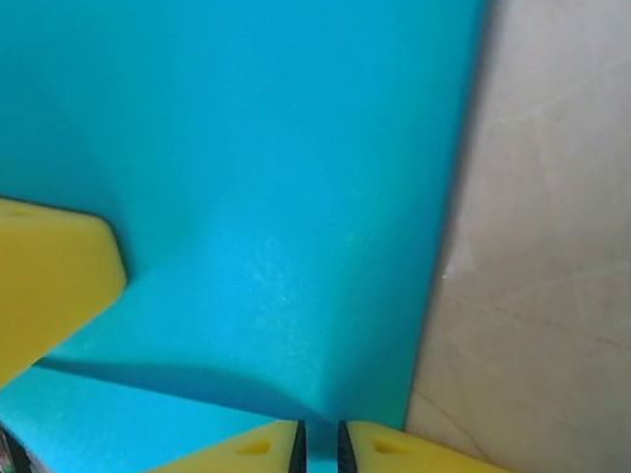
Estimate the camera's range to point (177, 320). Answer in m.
I'd estimate 0.102 meters.
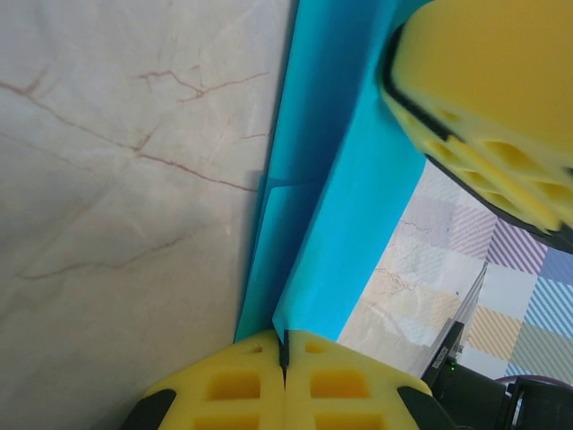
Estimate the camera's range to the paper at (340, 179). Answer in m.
I'd estimate 0.093 meters.
